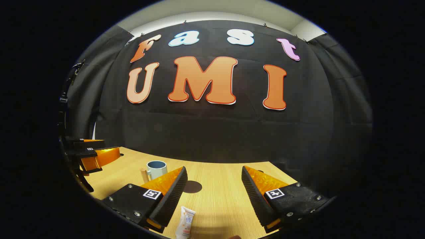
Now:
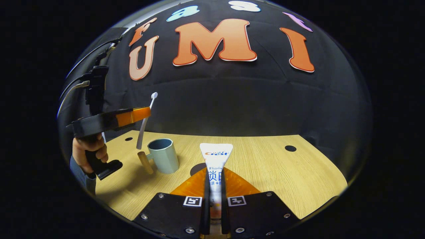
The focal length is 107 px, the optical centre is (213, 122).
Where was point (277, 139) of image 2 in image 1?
[249, 165]
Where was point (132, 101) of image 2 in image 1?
[126, 121]
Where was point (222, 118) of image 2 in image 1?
[203, 148]
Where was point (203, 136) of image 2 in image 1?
[187, 161]
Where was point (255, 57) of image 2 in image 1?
[234, 101]
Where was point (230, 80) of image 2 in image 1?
[212, 118]
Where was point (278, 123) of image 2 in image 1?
[249, 153]
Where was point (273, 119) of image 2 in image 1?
[245, 150]
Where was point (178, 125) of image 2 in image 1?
[166, 150]
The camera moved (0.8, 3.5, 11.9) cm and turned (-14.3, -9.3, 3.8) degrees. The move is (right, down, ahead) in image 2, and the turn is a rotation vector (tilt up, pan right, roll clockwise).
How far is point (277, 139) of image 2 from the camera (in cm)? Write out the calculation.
Match in image 1: (249, 165)
Lens distortion: too large to triangulate
Estimated depth ≈ 40.9 cm
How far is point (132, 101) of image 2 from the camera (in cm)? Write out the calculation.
Match in image 1: (126, 121)
Lens distortion: too large to triangulate
Estimated depth ≈ 51.4 cm
